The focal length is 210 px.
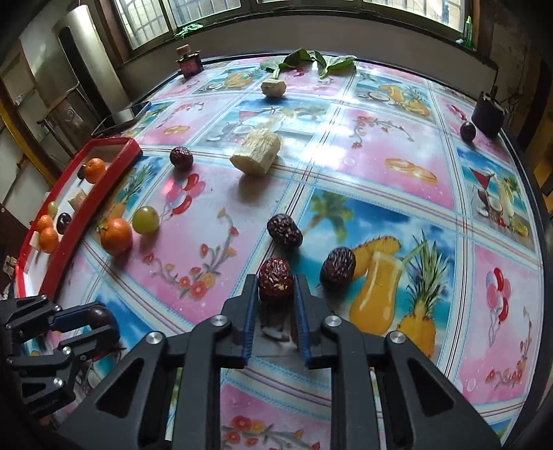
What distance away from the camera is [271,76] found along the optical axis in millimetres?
303

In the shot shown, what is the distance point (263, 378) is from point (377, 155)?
0.196 m

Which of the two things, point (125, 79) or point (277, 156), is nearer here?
point (277, 156)

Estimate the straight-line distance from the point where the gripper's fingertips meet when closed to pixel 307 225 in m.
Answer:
0.047

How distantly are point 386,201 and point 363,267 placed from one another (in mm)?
58

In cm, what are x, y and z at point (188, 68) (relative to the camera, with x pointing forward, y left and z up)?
(38.5, 21.2, 39.5)

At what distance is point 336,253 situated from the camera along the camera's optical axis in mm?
118

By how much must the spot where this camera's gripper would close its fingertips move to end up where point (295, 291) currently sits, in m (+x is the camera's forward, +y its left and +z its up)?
(-0.023, -0.010, 0.004)

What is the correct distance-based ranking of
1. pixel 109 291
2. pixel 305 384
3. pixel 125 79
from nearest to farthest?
pixel 305 384
pixel 109 291
pixel 125 79

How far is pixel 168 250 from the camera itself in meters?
0.151

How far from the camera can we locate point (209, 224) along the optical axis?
15.8 centimetres

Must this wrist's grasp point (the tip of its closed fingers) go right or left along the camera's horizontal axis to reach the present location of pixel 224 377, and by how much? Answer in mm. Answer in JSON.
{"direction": "left", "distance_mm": 31}

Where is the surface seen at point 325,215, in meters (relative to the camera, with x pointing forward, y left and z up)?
(0.147, -0.036, 0.009)

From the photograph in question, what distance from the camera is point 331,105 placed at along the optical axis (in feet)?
0.738

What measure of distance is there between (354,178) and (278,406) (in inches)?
6.72

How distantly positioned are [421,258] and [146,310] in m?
0.201

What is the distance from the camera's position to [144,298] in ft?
0.439

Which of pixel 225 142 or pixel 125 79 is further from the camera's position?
pixel 125 79

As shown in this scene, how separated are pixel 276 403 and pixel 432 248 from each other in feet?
0.473

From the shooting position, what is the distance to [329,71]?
0.285 meters

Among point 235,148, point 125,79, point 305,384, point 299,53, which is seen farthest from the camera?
point 125,79

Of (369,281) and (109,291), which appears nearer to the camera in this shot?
(369,281)

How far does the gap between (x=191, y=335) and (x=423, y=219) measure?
0.543 ft

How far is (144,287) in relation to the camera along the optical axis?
0.138 meters

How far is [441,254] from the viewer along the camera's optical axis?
0.117m

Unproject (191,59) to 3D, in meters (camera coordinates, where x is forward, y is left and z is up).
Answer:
(0.367, 0.202, 0.411)

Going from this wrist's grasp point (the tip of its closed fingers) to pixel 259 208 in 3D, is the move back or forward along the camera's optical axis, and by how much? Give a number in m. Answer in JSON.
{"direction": "forward", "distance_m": 0.029}
